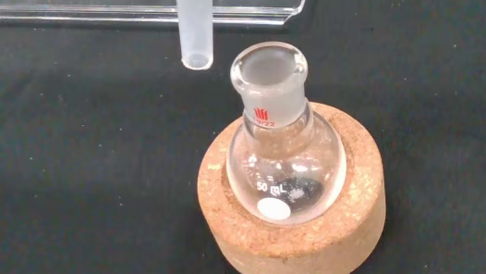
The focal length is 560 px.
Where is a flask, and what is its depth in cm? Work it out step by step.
Position in the image: (284, 148)
Edge pixels: (286, 43), (286, 225)
Size in pixels = 225 - 43 = 182 px
Physical size: about 7.0 cm
Distance from the camera = focal length * physical size / size in pixels = 560 * 7.0 / 182 = 21.5 cm
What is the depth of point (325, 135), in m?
0.221
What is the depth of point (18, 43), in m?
0.393
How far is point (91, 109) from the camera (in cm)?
33.1
